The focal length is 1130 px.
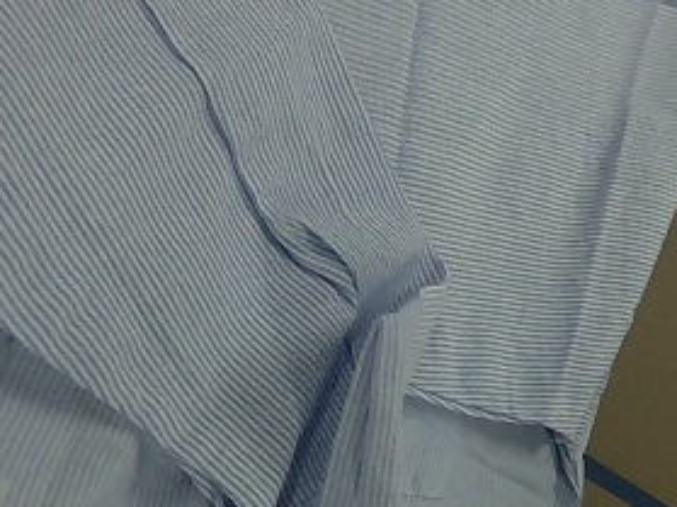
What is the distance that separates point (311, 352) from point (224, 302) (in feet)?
0.122

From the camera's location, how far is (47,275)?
31.9 cm

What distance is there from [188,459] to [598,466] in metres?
0.243

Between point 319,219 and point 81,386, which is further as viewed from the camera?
point 319,219

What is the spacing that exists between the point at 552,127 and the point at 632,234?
0.201 feet

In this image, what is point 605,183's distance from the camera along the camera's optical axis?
1.631 ft

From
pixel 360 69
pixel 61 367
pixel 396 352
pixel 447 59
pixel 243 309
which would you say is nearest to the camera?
pixel 61 367

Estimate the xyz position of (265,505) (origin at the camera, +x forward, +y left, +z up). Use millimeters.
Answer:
(359, 23, -81)

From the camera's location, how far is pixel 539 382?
18.26 inches

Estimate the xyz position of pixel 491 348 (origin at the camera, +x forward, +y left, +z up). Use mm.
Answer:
(453, -62, -38)

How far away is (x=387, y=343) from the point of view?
0.346 metres

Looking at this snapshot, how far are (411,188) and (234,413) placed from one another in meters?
0.116

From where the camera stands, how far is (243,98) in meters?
0.370

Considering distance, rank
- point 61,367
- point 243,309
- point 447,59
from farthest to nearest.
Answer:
point 447,59
point 243,309
point 61,367

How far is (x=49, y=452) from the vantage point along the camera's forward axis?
0.332 m

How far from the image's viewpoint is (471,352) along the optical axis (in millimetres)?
447

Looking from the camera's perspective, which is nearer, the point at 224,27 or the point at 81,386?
the point at 81,386

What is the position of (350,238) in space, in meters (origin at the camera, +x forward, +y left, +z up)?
(0.400, -0.004, 0.005)

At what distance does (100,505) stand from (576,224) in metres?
0.245

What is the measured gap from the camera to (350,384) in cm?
38.1

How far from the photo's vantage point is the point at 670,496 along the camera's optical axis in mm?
564

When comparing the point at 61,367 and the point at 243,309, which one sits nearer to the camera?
the point at 61,367

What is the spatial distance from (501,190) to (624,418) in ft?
0.485
